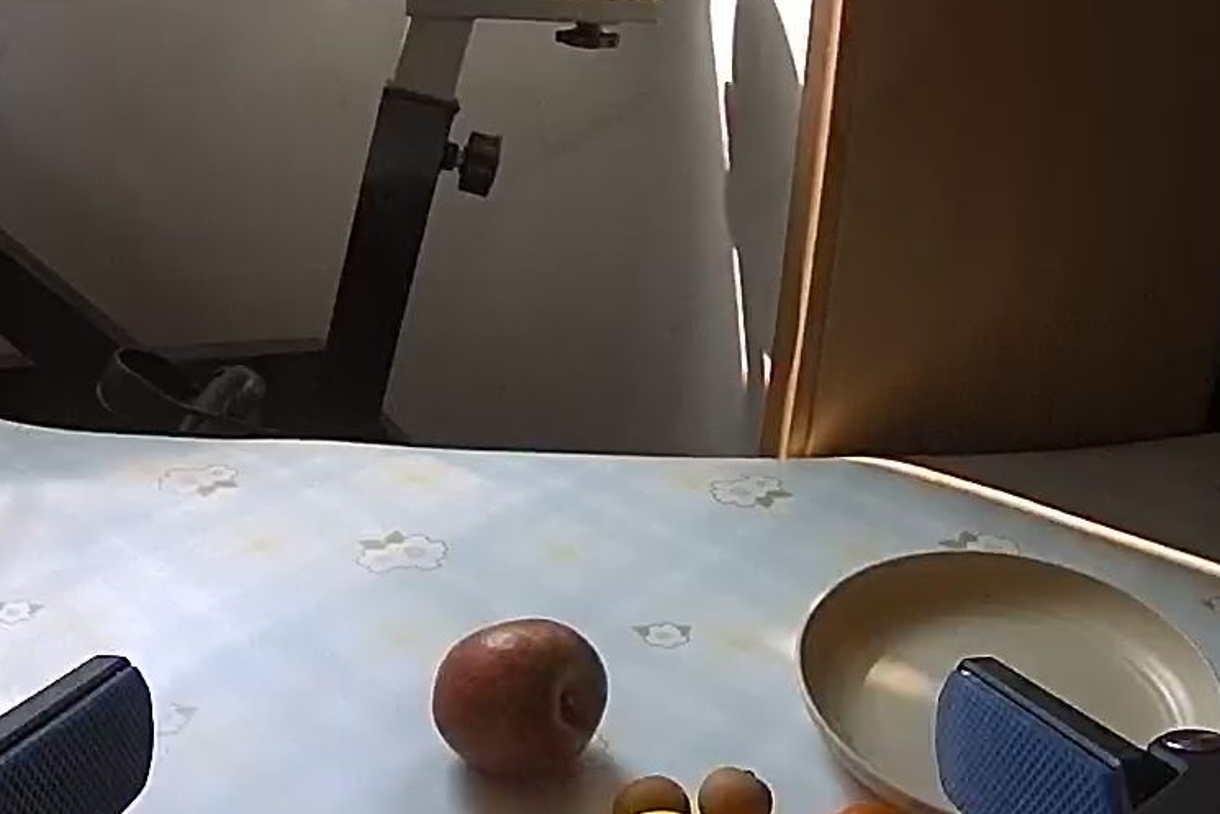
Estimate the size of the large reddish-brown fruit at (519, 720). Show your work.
Actual span: about 5.8 cm
Edges: (519, 619), (519, 780)
Span in the image = 780 - 619 = 161 px
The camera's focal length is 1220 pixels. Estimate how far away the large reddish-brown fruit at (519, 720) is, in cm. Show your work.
Distance from the camera = focal length * actual span / span in the image = 1220 * 5.8 / 161 = 44.0 cm
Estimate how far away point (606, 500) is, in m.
0.64
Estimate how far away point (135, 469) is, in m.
0.65
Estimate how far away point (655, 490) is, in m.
0.65
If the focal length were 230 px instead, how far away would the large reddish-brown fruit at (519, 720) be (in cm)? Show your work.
Distance from the camera = focal length * actual span / span in the image = 230 * 5.8 / 161 = 8.3 cm
